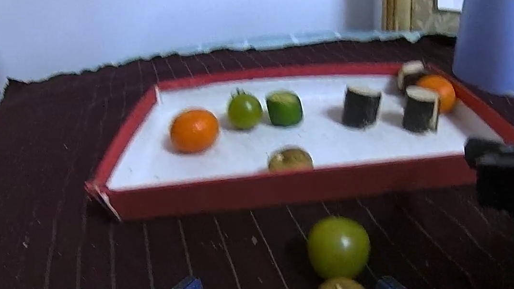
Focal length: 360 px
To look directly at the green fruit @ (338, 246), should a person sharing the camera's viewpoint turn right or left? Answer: right
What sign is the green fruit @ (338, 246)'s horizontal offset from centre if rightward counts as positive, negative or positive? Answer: positive
